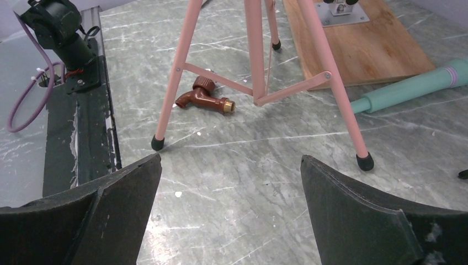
Align with the mint microphone near x=409, y=91: left or right?
=> Right.
Please estimate how far the mint microphone near x=409, y=91 lies ahead of the gripper tips along its pointing axis.
=> Around 205 millimetres.
